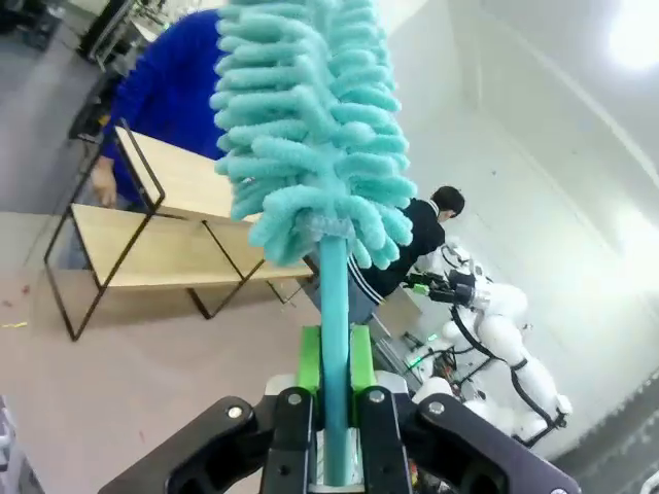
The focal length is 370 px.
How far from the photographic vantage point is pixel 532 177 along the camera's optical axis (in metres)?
3.259

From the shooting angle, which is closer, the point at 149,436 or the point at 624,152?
the point at 149,436

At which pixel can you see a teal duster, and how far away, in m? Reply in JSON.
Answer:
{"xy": [310, 124], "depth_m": 0.116}

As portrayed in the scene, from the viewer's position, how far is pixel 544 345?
3.224 metres

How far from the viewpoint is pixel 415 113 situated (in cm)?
324.0

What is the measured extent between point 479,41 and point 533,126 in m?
0.864

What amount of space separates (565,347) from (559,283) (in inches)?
25.59

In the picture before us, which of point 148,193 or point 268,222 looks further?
point 148,193

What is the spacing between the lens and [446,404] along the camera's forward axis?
97mm

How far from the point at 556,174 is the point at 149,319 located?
345.8 cm

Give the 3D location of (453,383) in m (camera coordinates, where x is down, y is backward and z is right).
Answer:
(0.932, -2.457, 0.881)

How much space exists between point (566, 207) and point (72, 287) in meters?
3.802

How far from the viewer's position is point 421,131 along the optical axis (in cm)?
360.8

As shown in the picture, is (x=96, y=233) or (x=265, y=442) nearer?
(x=265, y=442)

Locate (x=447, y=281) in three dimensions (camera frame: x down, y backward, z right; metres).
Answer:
(0.079, -0.985, 0.321)

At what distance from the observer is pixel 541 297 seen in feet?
10.683

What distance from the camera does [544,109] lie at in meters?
2.310

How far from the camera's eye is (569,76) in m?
1.749
